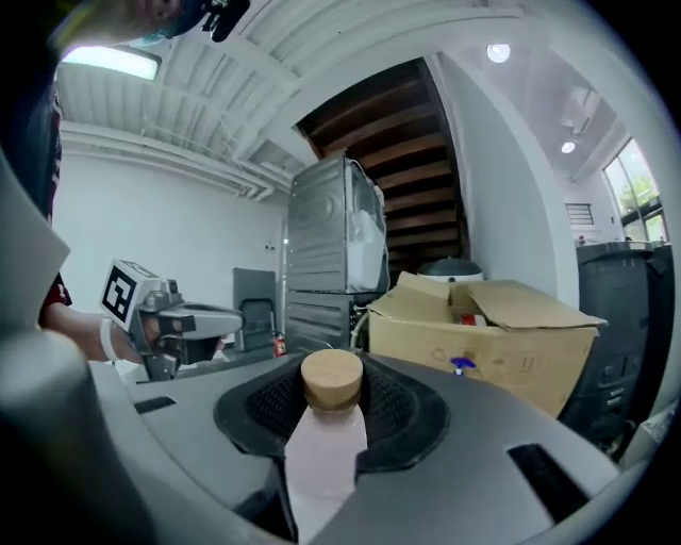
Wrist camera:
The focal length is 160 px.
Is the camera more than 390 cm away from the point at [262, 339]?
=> no
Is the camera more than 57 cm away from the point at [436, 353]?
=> no
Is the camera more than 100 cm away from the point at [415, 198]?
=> yes
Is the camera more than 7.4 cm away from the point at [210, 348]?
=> yes
